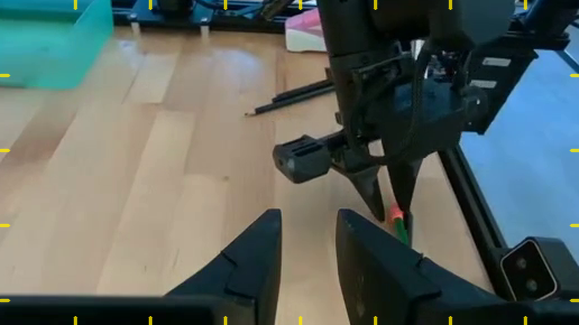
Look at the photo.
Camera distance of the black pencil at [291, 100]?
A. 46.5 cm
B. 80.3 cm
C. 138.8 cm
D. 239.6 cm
A.

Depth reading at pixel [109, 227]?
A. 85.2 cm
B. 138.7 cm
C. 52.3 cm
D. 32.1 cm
D.

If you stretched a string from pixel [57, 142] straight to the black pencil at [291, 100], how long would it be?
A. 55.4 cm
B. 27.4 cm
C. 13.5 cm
B.

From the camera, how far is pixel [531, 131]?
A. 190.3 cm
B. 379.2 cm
A.

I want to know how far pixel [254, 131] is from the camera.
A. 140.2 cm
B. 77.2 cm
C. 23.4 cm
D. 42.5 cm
D.

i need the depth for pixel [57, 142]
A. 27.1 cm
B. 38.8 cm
B.

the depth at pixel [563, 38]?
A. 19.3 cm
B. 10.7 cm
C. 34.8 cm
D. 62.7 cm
D.

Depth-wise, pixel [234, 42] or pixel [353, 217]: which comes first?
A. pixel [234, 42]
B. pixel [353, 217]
B.

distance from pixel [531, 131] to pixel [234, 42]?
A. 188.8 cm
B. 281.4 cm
A.

